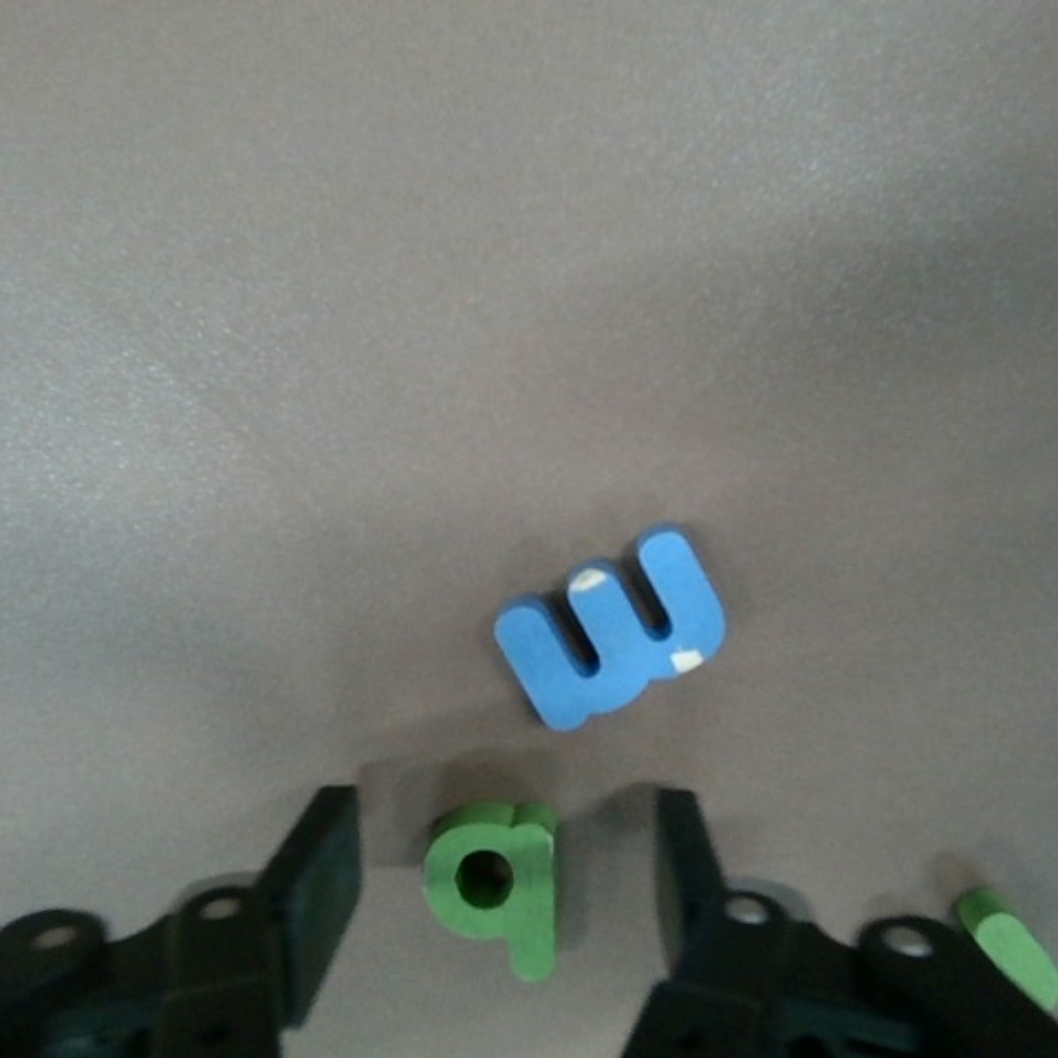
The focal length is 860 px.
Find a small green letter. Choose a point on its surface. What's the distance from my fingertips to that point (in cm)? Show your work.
Where the fingertips would meet: at (504, 861), depth: about 16.4 cm
Small green letter: at (490, 865), depth: about 16.1 cm
Forward = object depth - fingertip depth = 16.1 - 16.4 = -0.3 cm
Right of the fingertips: about -0.2 cm
Down from the fingertips: about -0.1 cm
Straight-line distance = sqrt(forward^2 + right^2 + down^2) = sqrt((-0.3)^2 + (-0.2)^2 + (-0.1)^2) = 0.4 cm
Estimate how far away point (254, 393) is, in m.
0.145
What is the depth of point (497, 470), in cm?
14.7
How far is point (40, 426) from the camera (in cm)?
14.7
